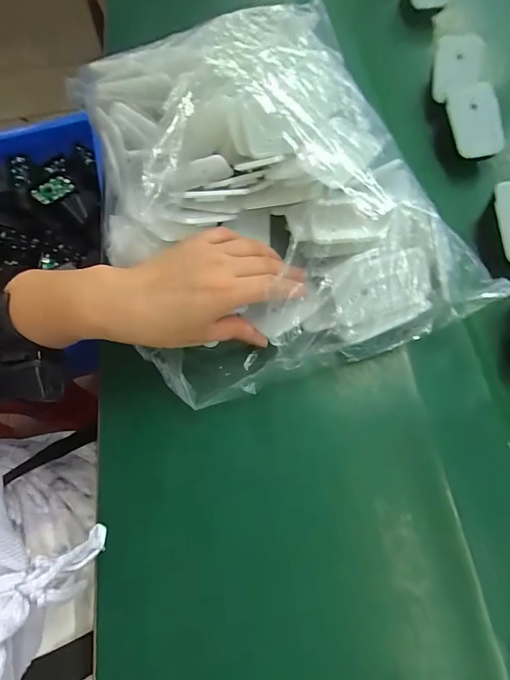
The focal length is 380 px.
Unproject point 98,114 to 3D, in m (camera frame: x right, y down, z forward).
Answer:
(-0.128, -0.184, 0.306)

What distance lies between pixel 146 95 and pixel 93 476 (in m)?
0.35

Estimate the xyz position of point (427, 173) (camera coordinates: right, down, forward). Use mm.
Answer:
(175, -169, 384)

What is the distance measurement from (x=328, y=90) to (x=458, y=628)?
0.37 m

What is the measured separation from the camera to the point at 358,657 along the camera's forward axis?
25.5 cm

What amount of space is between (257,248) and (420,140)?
23.0 cm

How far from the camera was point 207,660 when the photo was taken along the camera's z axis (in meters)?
0.28

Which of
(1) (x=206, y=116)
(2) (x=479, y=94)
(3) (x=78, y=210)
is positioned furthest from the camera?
(3) (x=78, y=210)

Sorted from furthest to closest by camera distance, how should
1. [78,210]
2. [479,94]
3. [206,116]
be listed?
1. [78,210]
2. [479,94]
3. [206,116]

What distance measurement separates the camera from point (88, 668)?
249 millimetres

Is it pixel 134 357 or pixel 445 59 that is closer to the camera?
pixel 134 357

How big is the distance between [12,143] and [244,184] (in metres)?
0.48

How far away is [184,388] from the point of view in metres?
0.29

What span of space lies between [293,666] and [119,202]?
0.38 metres

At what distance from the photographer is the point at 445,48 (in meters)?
0.34

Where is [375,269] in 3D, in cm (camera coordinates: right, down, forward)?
(8.4, -4.9, 26.2)

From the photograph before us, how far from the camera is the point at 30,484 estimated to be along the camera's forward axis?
308mm

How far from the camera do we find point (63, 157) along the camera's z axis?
588 mm

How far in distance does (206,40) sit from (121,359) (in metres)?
0.26

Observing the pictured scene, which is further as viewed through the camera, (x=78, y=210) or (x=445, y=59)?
(x=78, y=210)

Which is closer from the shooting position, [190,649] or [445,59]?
[190,649]

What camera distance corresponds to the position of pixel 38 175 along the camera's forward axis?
1.877ft

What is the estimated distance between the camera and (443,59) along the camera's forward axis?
35.1 cm
